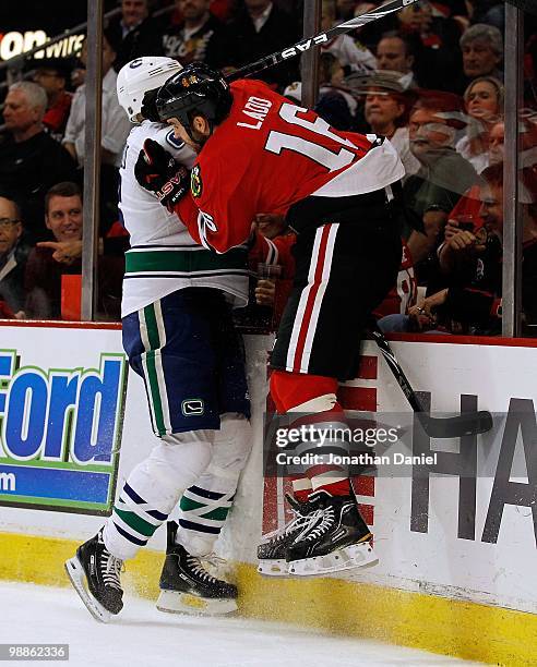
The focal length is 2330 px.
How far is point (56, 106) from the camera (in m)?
9.008
